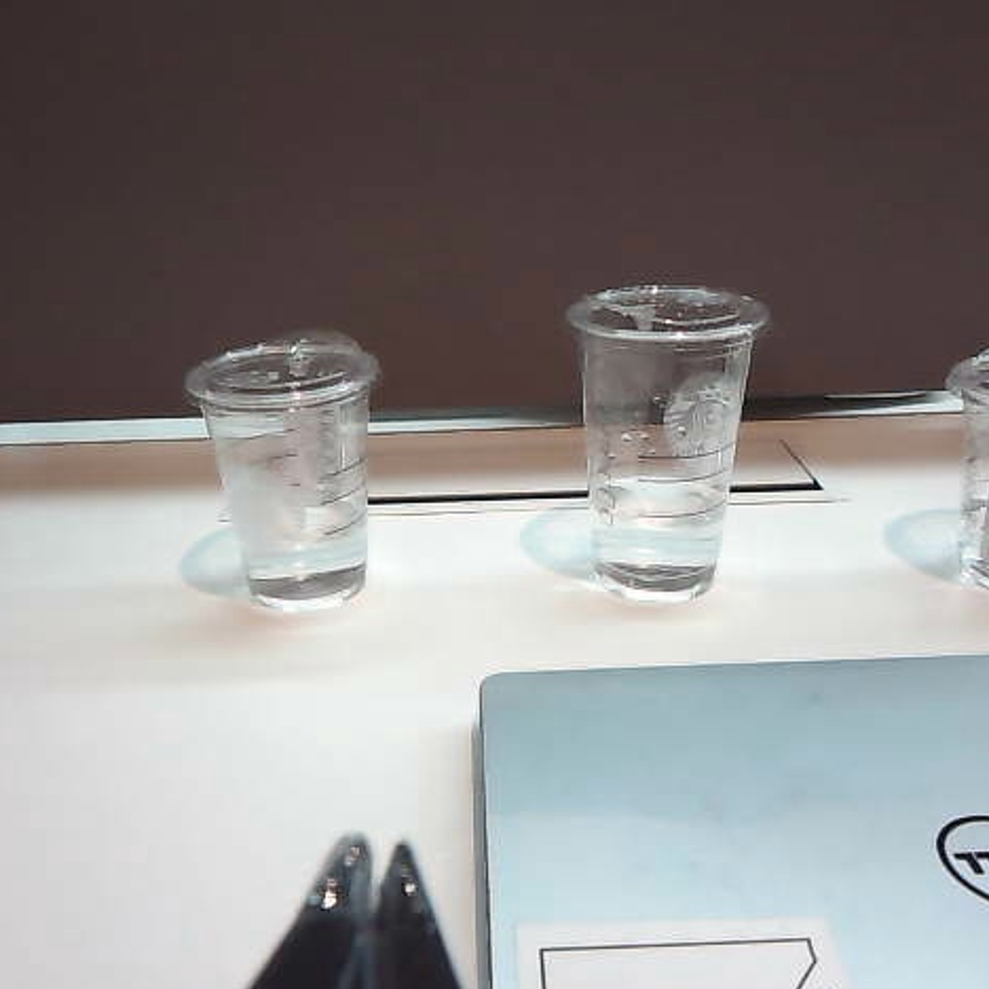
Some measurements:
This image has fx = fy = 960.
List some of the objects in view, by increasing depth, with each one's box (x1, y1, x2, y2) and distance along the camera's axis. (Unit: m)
- clear plastic cup: [566, 285, 769, 600]; 0.439 m
- clear plastic cup: [186, 332, 378, 611]; 0.453 m

